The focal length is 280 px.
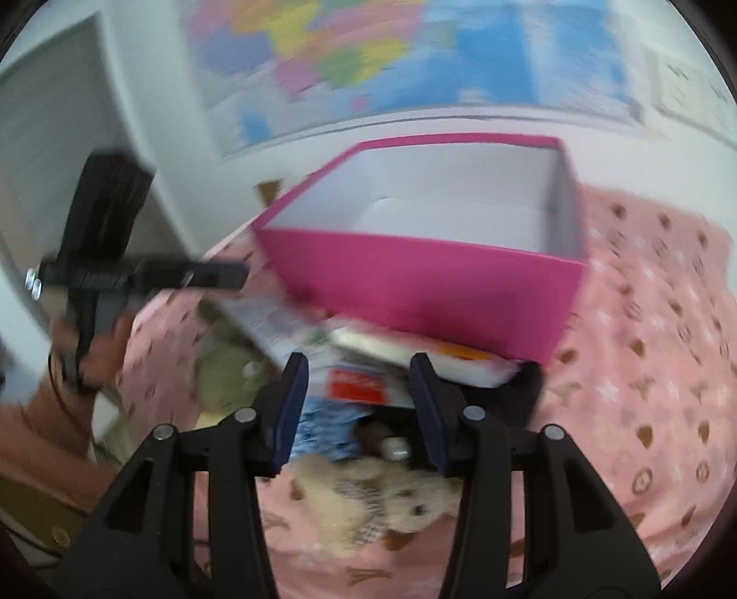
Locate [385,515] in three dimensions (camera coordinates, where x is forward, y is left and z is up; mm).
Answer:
(113, -15, -118)

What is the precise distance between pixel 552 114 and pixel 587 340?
274 millimetres

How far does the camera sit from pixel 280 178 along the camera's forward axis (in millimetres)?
617

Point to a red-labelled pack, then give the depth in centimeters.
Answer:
(357, 385), 16.1 centimeters

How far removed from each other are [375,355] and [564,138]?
0.351 meters

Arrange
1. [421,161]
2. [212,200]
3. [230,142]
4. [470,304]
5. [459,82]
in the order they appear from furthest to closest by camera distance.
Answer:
1. [212,200]
2. [230,142]
3. [421,161]
4. [459,82]
5. [470,304]

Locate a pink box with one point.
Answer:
(429, 281)

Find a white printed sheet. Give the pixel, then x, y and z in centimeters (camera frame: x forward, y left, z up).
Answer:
(272, 323), at (23.3, 7.2, -2.8)

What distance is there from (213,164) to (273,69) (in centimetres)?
44.4

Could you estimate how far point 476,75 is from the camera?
263 millimetres

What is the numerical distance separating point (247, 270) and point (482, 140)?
1.020ft

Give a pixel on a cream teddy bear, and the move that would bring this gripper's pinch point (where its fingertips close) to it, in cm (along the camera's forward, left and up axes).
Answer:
[392, 502], offset (-1.4, -1.7, -7.3)

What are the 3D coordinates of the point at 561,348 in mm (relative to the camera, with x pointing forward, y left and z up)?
(181, -164, -47)

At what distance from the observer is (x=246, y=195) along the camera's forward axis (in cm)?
74.8

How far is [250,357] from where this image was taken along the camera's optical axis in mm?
214

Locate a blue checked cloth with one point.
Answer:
(323, 431)

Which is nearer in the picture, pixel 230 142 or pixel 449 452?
pixel 449 452

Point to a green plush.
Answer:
(228, 376)

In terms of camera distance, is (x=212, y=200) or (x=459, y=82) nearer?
(x=459, y=82)

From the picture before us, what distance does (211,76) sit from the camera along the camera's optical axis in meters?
0.502

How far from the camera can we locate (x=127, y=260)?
12.6 cm

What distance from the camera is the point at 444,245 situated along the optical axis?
154 millimetres

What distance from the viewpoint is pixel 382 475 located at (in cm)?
12.6
